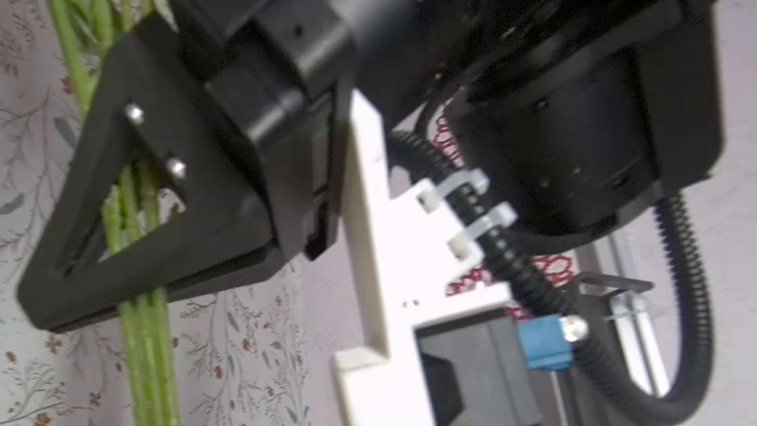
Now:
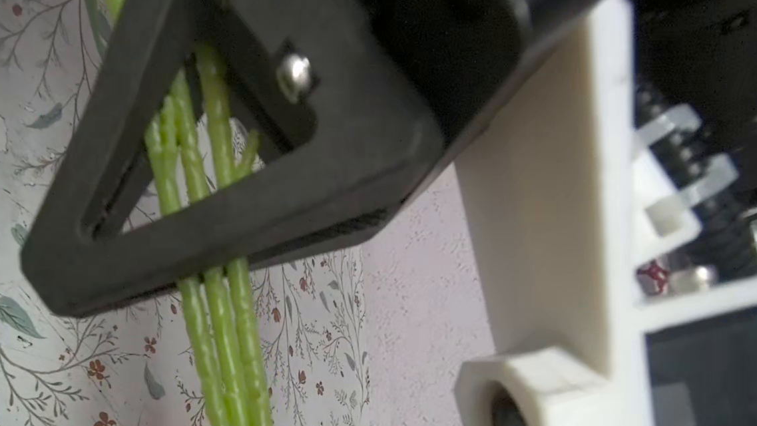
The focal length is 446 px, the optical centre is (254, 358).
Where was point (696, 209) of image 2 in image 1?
moved
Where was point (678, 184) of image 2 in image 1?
moved
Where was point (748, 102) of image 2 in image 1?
moved
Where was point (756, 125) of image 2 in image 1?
moved
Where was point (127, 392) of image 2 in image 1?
out of view
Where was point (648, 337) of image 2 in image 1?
moved
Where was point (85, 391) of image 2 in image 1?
out of view
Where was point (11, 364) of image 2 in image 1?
out of view
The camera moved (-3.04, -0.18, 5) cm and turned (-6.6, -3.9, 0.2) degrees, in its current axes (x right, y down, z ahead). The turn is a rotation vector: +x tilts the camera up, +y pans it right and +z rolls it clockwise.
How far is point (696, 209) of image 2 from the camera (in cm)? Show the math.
In image 1: it moved, so can't triangulate
Estimated depth ≈ 9.2 cm
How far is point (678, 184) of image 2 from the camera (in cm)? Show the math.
In image 1: it moved, so can't triangulate
Estimated depth ≈ 9.2 cm
